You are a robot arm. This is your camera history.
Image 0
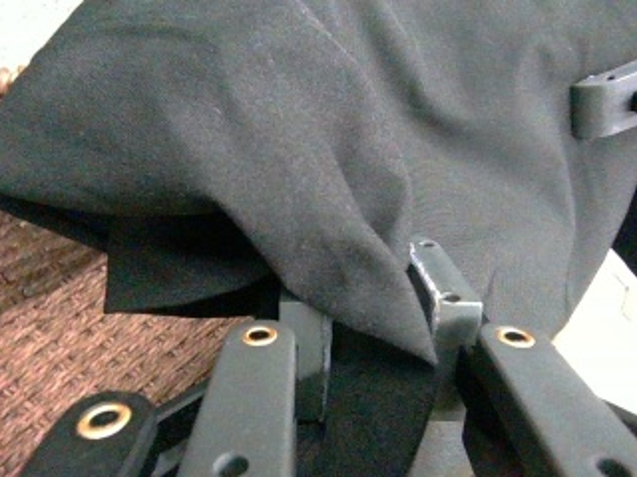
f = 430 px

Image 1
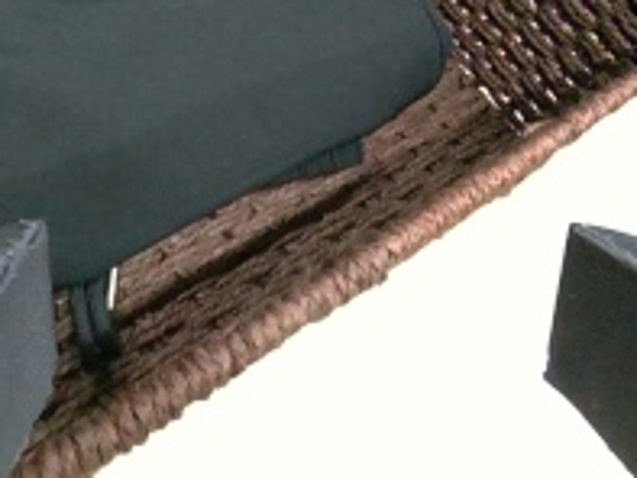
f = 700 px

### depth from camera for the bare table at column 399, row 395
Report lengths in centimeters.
The camera is 29.5 centimeters from the bare table at column 399, row 395.

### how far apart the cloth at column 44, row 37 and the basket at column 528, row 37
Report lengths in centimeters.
roughly 23.9 centimeters

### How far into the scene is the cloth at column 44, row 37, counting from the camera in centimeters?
It's roughly 22.8 centimeters from the lens.

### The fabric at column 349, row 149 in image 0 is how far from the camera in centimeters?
Close to 8.8 centimeters.

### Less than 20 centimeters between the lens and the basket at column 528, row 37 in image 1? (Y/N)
N

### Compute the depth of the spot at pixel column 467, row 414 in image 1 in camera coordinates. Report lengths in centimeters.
30.7 centimeters from the camera.

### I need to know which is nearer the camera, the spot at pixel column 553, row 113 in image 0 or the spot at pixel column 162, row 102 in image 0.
I'd say the spot at pixel column 162, row 102 in image 0.

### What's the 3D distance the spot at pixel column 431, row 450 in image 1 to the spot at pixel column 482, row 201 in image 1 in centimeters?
Looks like 13.6 centimeters.

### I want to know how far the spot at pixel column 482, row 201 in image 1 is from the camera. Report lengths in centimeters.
19.4 centimeters, roughly.

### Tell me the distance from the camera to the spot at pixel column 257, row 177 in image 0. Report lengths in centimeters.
About 7.9 centimeters from the camera.

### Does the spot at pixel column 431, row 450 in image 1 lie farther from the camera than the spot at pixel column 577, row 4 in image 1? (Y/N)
N

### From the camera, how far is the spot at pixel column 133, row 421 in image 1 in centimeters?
12.3 centimeters or so.

